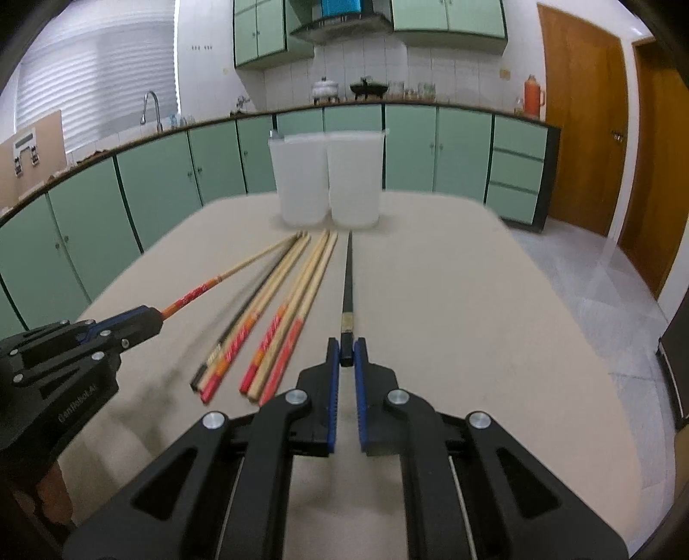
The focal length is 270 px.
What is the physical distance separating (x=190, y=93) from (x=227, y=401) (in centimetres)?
243.0

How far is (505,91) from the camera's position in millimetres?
1371

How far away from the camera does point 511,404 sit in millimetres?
130

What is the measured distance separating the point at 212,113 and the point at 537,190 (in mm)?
2606

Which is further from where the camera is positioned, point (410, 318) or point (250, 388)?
point (410, 318)

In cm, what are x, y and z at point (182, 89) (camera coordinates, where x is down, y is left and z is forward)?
(-155.6, 131.9, 139.4)

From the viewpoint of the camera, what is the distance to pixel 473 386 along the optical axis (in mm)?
146

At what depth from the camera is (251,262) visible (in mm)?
280

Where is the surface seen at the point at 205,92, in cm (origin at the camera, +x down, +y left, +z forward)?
(-163.6, 121.3, 159.4)

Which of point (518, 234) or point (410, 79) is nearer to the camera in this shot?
point (518, 234)

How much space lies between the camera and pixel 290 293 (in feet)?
0.757

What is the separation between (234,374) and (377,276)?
154 mm

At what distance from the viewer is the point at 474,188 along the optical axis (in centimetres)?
152.0

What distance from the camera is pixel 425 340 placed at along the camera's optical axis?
0.597ft

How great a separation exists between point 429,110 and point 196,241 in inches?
63.86

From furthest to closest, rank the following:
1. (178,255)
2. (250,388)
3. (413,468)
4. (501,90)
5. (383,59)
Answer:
(383,59)
(501,90)
(178,255)
(250,388)
(413,468)

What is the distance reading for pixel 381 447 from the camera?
0.059m
